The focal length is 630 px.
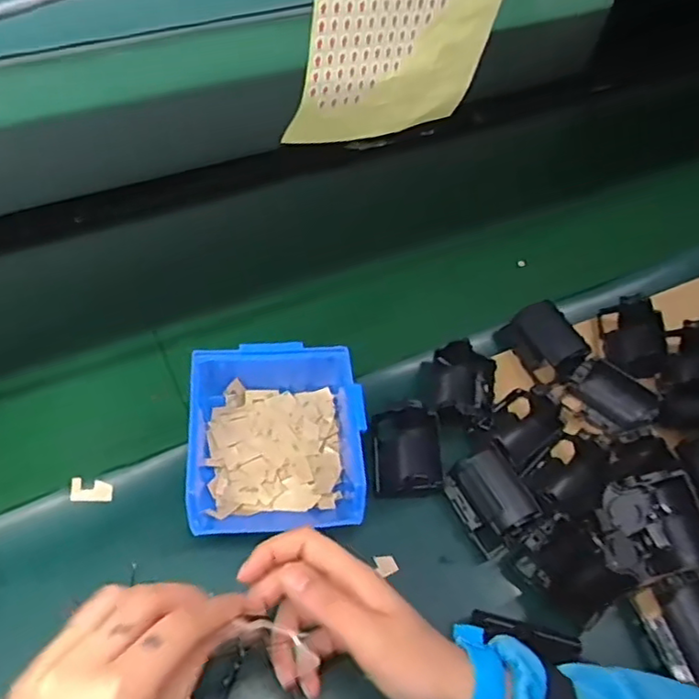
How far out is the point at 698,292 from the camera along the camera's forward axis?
0.733 meters

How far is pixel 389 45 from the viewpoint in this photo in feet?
1.019

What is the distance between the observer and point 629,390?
543 mm

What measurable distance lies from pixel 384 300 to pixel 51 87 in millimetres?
646

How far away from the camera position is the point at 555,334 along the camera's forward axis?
0.564 m

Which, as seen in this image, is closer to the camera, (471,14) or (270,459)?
(471,14)

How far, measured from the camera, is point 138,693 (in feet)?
0.829

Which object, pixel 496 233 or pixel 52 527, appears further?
pixel 496 233

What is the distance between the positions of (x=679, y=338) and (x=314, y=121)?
0.433 metres

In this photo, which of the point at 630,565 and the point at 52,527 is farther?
the point at 52,527

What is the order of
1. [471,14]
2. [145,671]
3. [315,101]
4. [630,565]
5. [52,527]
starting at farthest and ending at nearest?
1. [52,527]
2. [630,565]
3. [471,14]
4. [315,101]
5. [145,671]

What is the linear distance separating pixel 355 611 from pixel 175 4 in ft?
2.828

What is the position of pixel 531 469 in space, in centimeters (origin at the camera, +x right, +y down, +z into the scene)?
(15.1, 10.0, 52.1)

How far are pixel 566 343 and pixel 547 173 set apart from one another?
34.3 cm

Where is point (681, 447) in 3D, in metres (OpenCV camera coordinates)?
(0.255, 0.076, 0.484)

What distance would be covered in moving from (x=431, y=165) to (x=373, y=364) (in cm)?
44.9

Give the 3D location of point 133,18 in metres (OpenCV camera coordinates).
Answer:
(-0.305, -0.465, 0.899)

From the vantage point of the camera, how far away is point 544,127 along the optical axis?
791mm

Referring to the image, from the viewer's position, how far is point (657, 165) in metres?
0.595

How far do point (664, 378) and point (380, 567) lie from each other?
30.9cm

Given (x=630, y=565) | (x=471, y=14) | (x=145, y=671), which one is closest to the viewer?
(x=145, y=671)

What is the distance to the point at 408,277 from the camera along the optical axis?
3.800 ft

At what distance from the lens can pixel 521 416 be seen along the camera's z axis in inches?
21.72
